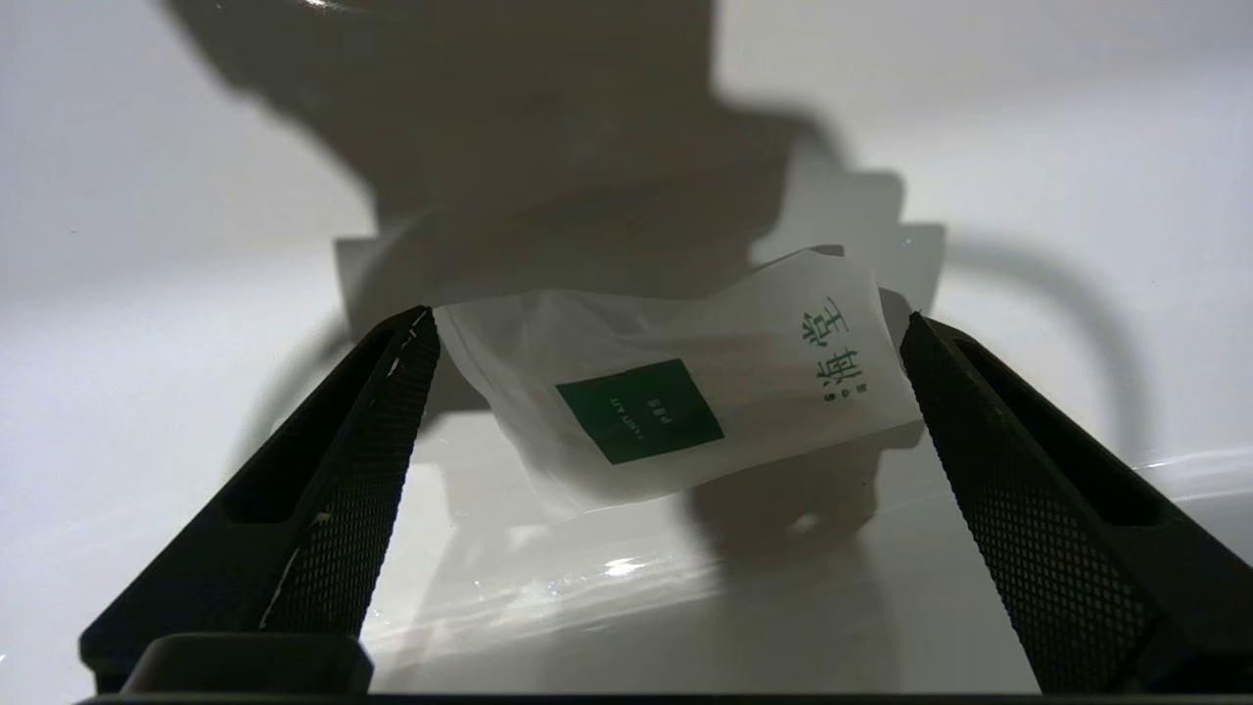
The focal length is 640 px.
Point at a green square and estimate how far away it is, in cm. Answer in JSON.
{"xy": [641, 409], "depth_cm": 13.2}
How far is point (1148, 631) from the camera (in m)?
0.064
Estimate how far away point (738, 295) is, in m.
0.123
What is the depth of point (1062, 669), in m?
0.078
